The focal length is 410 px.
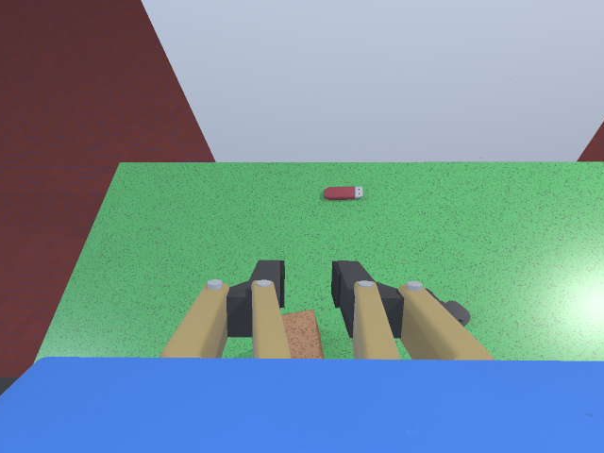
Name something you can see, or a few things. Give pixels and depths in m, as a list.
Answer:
- plug [343, 192]: 0.486 m
- key [455, 310]: 0.403 m

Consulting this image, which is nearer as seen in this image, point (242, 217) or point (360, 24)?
point (242, 217)

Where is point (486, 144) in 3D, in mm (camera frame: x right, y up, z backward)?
(363, 160, -826)

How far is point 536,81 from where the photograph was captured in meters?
0.692

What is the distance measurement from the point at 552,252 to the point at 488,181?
0.334 feet

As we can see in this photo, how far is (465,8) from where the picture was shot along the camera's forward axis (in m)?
0.598

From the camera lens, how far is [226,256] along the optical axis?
470 millimetres

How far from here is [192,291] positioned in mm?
452

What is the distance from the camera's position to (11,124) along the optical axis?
2110 millimetres

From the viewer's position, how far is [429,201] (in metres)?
0.475

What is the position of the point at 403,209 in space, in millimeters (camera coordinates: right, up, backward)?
(115, 20, -474)

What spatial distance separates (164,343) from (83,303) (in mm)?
118

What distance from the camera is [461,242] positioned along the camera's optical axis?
444mm

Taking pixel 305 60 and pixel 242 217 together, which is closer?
pixel 242 217

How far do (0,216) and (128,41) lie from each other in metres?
1.238

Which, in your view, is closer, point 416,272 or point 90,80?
point 416,272

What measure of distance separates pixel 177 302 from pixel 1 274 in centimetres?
159.6

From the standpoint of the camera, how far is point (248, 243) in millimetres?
476
